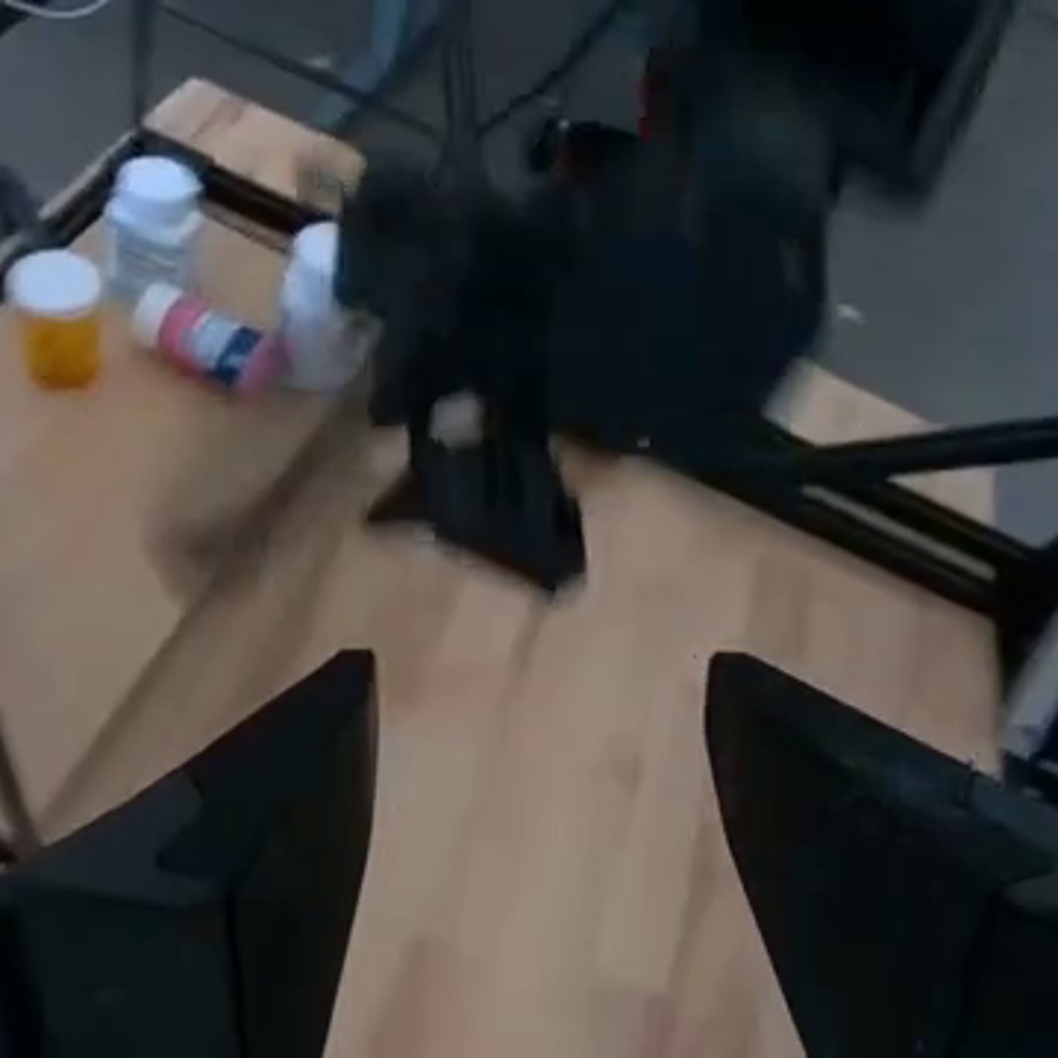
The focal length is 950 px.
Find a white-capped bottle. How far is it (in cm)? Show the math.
Location: (151, 210)
Opposite edges: (154, 160), (154, 280)
Span in the image = 280 - 160 = 120 px
Real span ≈ 6.9 cm
Depth = focal length × real span / span in the image = 950 × 6.9 / 120 = 54.6 cm
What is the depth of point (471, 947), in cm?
48.0
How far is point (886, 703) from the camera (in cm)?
64.5
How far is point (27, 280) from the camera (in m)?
0.49
